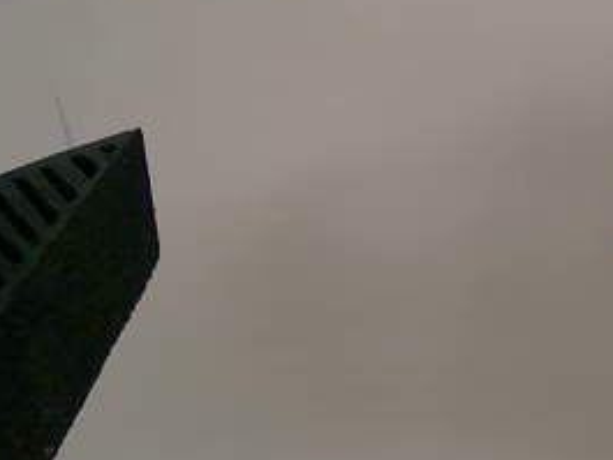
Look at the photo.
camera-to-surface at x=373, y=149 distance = 12.7in
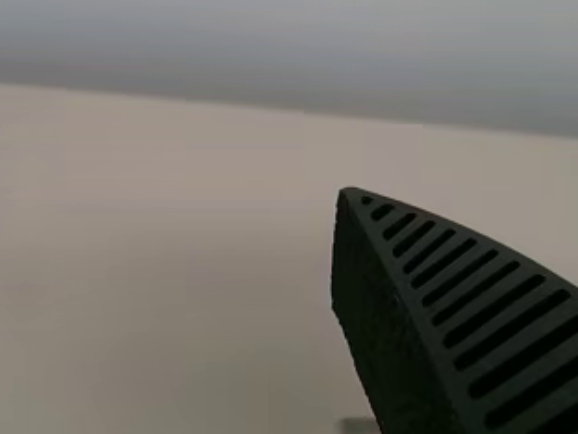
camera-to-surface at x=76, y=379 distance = 11.3in
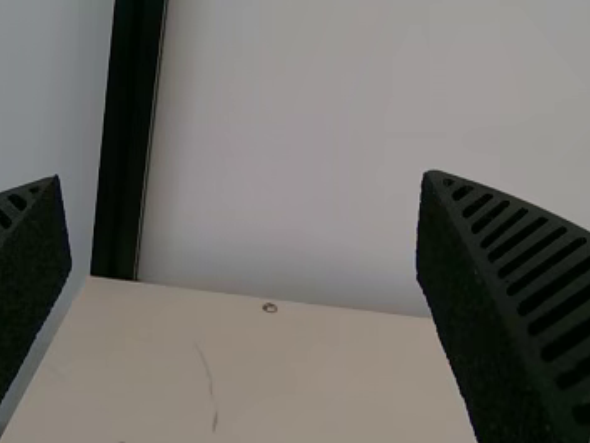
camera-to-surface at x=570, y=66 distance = 24.4in
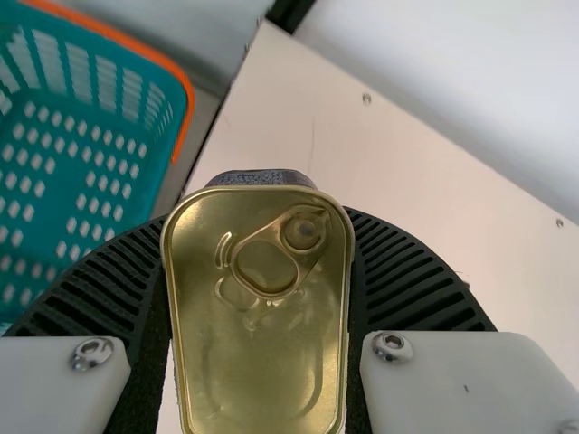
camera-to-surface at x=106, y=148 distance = 21.0in
